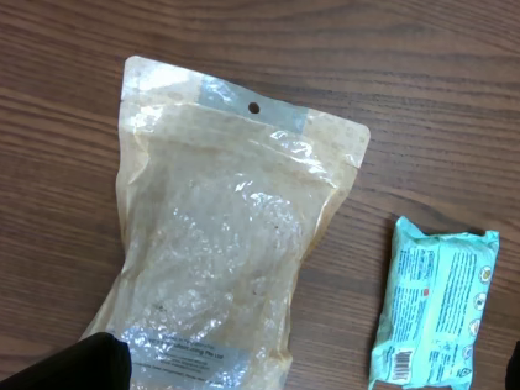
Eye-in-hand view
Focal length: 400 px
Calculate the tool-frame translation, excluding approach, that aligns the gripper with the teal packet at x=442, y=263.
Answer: right by 8.9 cm / down by 7.8 cm
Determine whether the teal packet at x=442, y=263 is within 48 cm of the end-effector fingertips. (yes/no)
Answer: yes
